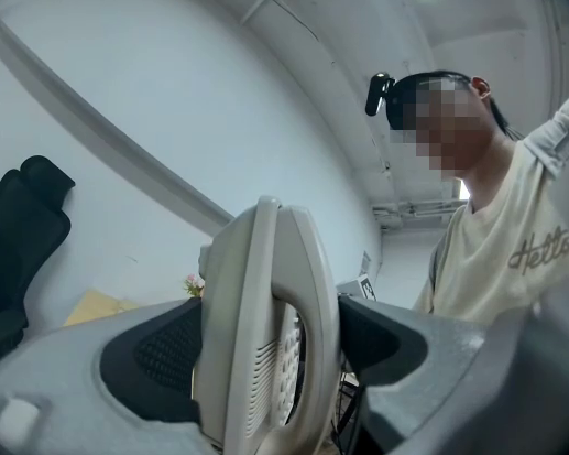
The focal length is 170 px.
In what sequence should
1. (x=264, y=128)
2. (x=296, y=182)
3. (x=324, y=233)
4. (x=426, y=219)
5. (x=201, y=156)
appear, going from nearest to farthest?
(x=201, y=156)
(x=264, y=128)
(x=296, y=182)
(x=324, y=233)
(x=426, y=219)

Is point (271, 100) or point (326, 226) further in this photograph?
point (326, 226)

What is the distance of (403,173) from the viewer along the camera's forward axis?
202.0 centimetres

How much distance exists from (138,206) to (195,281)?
20.95 inches

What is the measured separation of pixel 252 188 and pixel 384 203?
2.37 meters

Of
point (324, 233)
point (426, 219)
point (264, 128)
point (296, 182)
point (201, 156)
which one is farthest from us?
point (426, 219)

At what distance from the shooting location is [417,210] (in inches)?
85.71

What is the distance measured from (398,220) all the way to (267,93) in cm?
286.9

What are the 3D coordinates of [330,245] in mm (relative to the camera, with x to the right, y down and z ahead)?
(481, 186, 1705)

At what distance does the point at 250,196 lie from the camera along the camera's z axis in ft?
3.47

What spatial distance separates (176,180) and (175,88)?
1.924ft

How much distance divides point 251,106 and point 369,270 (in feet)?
8.89

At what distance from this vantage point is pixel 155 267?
79.8 cm

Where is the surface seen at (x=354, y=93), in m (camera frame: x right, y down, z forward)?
(0.779, -1.443, 1.419)

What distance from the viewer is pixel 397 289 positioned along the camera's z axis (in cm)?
246.4

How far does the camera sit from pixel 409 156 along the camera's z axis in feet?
5.86

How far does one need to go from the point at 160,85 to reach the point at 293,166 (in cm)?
112.9

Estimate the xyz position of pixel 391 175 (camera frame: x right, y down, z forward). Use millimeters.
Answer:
(1405, -663, 1921)

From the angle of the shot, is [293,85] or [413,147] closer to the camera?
[293,85]

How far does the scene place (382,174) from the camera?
6.917 feet

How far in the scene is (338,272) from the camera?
1.82 m

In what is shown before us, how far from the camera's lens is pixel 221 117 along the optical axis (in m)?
0.92
